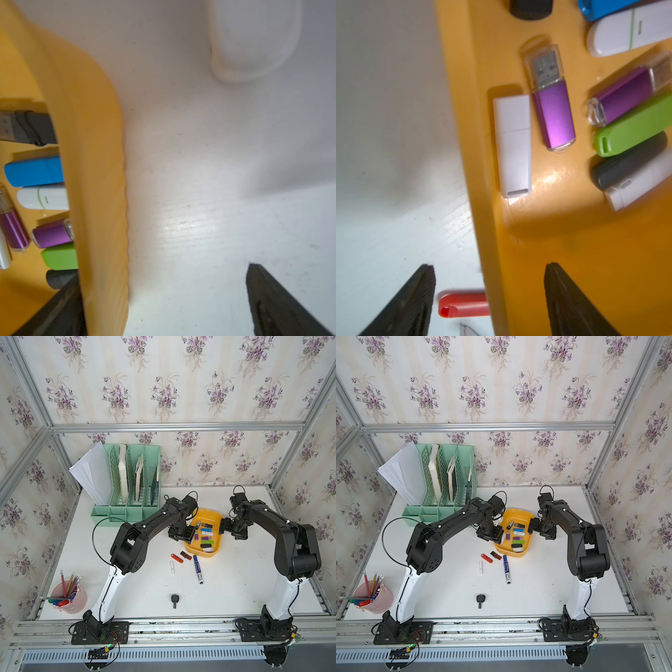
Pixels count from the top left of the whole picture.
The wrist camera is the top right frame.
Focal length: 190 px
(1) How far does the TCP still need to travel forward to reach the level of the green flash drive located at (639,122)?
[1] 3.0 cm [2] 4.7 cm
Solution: 2
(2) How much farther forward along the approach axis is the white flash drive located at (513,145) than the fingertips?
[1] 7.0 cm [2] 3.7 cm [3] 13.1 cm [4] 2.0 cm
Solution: 2
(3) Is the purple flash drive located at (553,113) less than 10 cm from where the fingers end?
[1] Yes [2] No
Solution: 1
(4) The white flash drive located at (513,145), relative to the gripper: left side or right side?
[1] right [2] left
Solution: 1
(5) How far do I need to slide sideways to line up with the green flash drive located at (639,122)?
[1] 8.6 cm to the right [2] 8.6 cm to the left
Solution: 1
